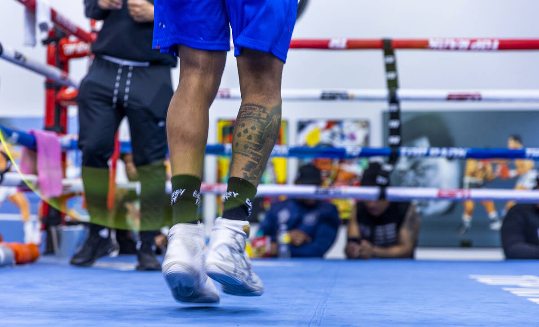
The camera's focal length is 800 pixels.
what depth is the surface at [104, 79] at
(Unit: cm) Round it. 358
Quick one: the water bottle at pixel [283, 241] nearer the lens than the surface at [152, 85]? no
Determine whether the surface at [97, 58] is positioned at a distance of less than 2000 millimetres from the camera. no
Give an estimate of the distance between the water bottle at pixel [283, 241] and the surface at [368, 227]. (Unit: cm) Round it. 54
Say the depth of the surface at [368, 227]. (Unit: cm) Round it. 498
